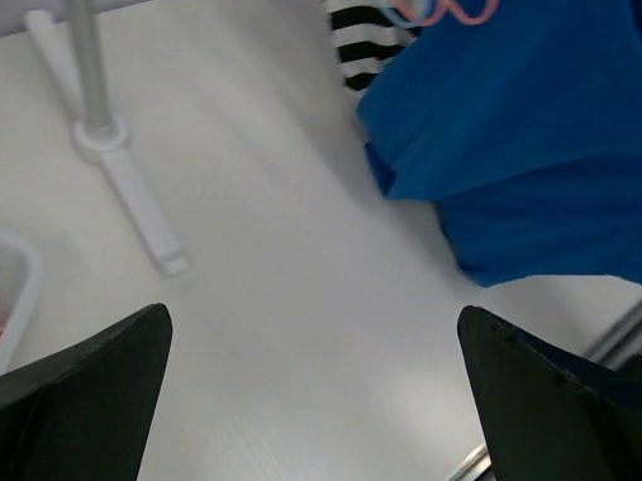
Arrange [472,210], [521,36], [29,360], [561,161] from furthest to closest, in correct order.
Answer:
[472,210]
[29,360]
[561,161]
[521,36]

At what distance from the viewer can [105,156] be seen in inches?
21.40

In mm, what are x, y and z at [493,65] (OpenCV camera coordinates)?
(142, -145, 409)

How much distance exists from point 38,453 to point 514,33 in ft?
1.36

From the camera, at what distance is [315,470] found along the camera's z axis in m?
0.48

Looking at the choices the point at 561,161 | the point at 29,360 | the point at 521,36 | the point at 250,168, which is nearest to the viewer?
the point at 521,36

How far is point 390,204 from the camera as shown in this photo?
0.64 metres

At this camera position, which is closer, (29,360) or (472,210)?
(29,360)

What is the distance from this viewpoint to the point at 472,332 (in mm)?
140

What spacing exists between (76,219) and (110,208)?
36mm

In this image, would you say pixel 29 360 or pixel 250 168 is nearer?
pixel 29 360

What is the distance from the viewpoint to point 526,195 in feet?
1.58

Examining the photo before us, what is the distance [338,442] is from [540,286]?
0.34 metres

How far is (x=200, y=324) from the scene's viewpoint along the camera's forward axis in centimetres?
51.3

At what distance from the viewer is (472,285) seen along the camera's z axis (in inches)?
24.36

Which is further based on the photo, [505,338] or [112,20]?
[112,20]

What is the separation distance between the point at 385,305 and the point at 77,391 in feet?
1.65

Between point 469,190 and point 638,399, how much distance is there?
1.575 feet

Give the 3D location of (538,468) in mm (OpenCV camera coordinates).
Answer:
(44, 46, 97)

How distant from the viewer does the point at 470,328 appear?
0.464 ft

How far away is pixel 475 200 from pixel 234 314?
28.9 cm

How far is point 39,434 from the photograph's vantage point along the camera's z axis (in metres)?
0.08

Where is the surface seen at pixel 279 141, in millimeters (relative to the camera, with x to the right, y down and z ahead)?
(-53, -127, 635)
